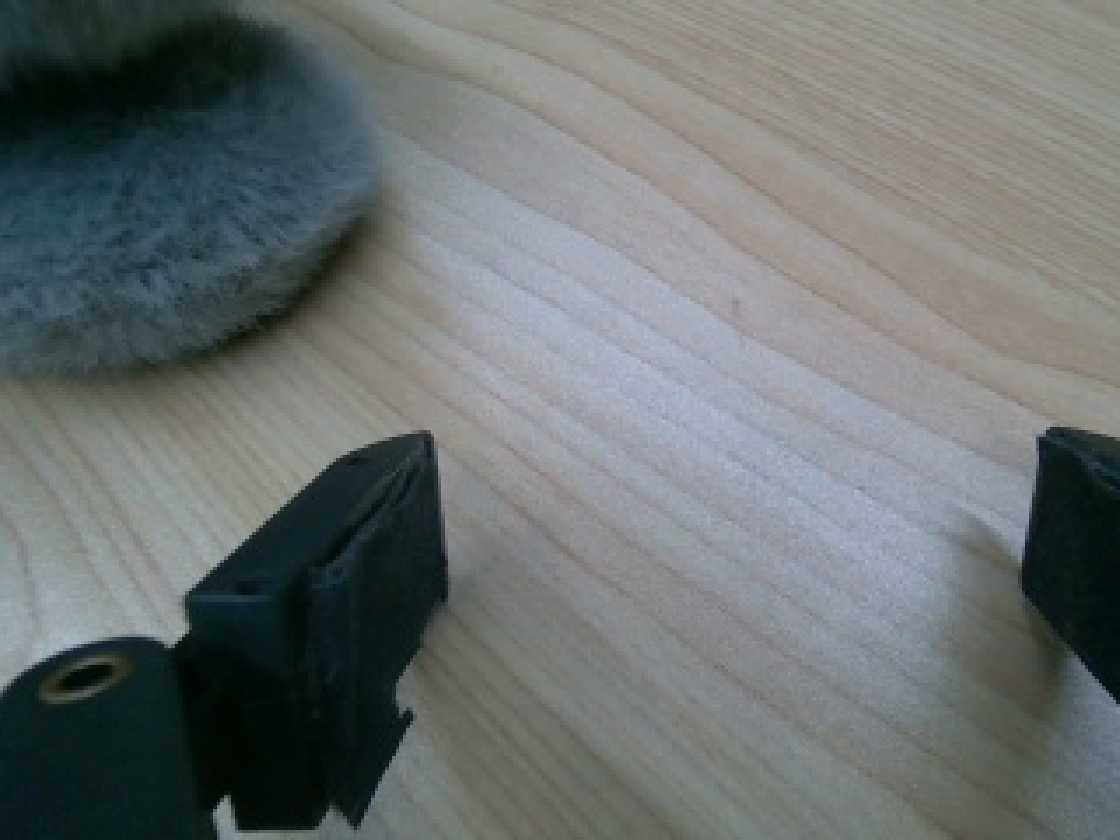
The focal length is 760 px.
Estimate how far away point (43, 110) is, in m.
0.11
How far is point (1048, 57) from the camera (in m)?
0.16
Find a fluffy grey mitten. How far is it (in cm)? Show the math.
Position in the image: (152, 190)
Endpoints: (102, 76), (179, 356)
Apparent size = √((179 - 102)² + (356 - 76)²) = 290 px
True size ≈ 4.2 cm
Depth = focal length × true size / apparent size = 760 × 4.2 / 290 = 11.0 cm
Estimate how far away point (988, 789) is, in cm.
9.0
